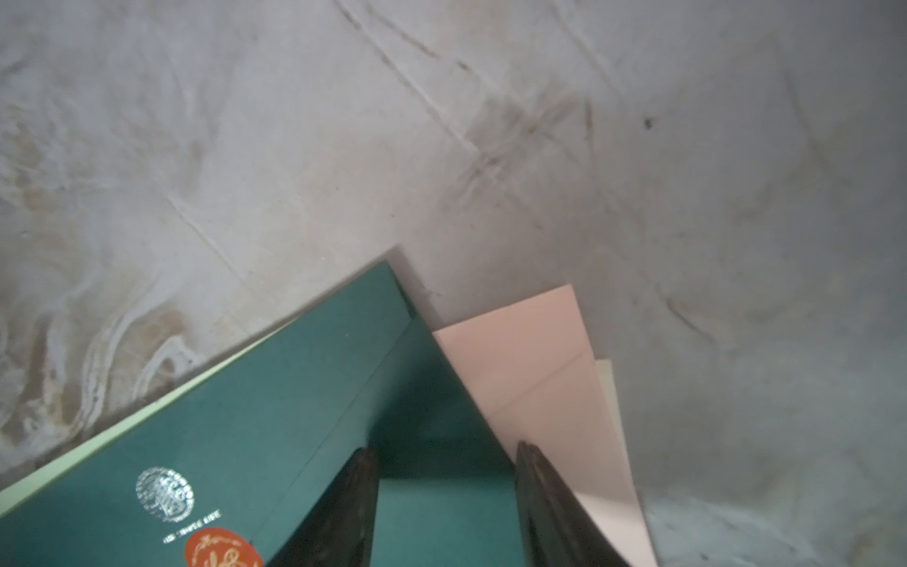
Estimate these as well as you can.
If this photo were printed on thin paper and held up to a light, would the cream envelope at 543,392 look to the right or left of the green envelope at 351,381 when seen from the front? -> Right.
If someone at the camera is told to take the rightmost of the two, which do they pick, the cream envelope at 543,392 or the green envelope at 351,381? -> The cream envelope.
